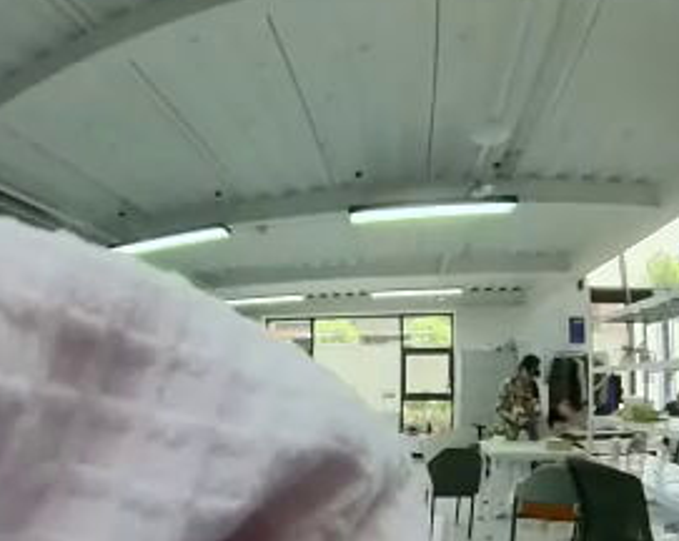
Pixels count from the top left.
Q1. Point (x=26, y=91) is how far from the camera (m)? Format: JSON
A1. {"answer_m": 1.59}

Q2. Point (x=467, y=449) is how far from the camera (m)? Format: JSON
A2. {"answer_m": 2.86}

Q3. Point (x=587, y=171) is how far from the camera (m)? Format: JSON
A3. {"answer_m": 3.01}

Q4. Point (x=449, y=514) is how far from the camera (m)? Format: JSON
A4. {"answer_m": 3.37}

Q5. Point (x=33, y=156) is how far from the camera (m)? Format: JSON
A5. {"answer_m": 2.39}

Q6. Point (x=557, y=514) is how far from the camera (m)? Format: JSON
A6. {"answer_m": 2.14}

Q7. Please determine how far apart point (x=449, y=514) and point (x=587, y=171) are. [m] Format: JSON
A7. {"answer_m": 3.49}

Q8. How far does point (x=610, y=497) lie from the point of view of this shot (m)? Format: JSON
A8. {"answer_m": 1.33}

